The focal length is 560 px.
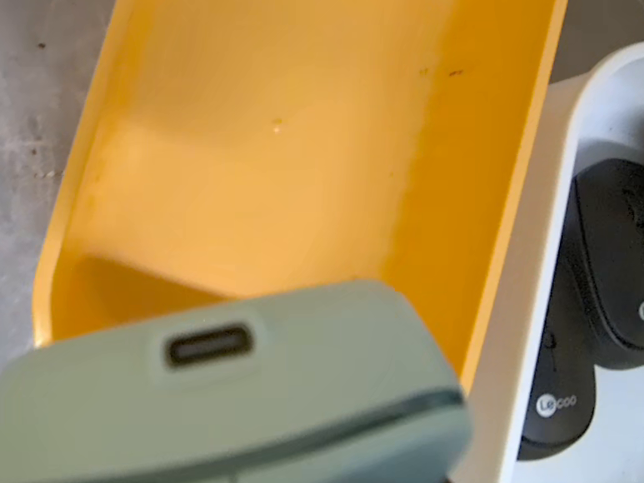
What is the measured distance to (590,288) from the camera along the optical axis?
303 millimetres

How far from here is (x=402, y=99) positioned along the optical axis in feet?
0.913

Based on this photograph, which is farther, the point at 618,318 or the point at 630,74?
the point at 618,318

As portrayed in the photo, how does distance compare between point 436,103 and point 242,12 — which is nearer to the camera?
point 242,12

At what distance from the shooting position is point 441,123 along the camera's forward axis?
276 millimetres

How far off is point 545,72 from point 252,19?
4.78 inches

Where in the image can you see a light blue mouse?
(213, 422)

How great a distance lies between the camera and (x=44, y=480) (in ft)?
0.186

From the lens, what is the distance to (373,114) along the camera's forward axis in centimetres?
27.3

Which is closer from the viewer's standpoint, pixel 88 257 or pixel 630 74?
pixel 88 257

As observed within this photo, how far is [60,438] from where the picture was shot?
2.30 inches

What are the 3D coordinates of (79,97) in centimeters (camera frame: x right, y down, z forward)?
(-10.5, -5.9, 22.3)

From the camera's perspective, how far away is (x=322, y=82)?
0.858ft

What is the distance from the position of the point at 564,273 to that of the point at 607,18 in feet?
0.441

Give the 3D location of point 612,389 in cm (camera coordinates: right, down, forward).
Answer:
(14.8, 6.9, 34.5)

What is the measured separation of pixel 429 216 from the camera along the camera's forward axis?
272 mm

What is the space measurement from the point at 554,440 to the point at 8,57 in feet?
0.957

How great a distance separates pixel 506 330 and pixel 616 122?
147mm
